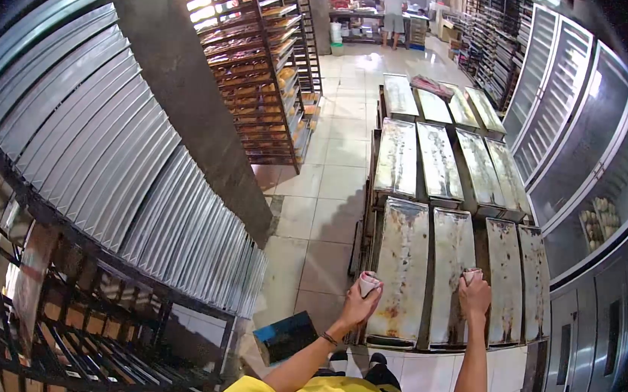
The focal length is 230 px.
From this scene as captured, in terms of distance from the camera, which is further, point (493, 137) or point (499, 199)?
point (493, 137)

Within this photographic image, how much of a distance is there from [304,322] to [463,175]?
49.24 inches

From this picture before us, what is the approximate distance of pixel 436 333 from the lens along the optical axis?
18.09 inches

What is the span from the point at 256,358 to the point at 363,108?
9.003 feet

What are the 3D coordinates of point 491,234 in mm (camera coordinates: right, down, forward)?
(579, 112, 583)

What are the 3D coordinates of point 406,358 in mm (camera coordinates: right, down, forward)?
(622, 1033, 1153)

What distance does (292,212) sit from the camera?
6.416ft

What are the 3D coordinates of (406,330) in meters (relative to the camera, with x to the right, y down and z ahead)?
(0.239, 0.331, 0.479)

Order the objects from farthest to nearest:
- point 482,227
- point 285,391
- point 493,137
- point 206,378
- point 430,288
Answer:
point 206,378
point 493,137
point 482,227
point 430,288
point 285,391

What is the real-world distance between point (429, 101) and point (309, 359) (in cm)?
117.3

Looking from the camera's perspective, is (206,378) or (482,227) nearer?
(482,227)

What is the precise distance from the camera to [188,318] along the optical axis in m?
1.430

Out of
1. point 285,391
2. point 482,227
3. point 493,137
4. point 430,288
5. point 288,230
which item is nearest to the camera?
point 285,391

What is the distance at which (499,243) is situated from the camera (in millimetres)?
562

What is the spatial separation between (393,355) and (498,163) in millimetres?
1269

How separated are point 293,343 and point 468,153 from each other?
1534 mm

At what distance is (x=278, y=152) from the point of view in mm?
2143

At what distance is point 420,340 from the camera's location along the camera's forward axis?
0.495 meters

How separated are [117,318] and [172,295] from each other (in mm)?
542

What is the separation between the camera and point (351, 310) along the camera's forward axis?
0.500 m

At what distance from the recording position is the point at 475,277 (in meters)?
0.482

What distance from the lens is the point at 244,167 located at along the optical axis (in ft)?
4.295
